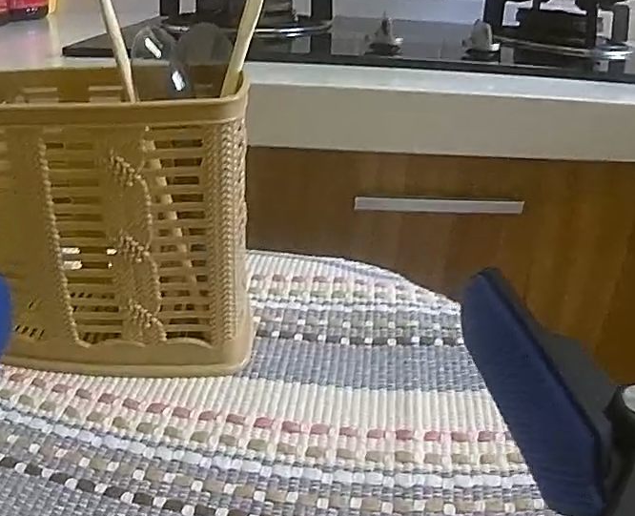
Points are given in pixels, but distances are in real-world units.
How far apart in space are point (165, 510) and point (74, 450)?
0.176ft

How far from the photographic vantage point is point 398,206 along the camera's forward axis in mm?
470

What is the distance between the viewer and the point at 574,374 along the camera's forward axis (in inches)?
3.30

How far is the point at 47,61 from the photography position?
0.47m

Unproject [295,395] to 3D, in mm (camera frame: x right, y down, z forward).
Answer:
(-10, 69, 287)

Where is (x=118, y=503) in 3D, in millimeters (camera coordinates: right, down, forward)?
(-77, 106, 220)

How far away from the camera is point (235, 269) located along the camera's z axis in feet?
0.90

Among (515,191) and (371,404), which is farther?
(515,191)

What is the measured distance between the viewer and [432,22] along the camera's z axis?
833 mm

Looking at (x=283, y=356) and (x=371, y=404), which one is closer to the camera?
(x=371, y=404)

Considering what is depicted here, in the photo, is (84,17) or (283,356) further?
(84,17)

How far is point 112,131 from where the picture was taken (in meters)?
0.22

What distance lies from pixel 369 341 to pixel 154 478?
139 mm

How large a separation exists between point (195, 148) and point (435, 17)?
81.6 centimetres

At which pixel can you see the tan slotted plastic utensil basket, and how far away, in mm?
(72, 207), 240 mm

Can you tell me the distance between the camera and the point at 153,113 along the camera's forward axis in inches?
8.71

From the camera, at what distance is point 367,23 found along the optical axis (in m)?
0.78

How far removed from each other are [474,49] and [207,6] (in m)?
0.34
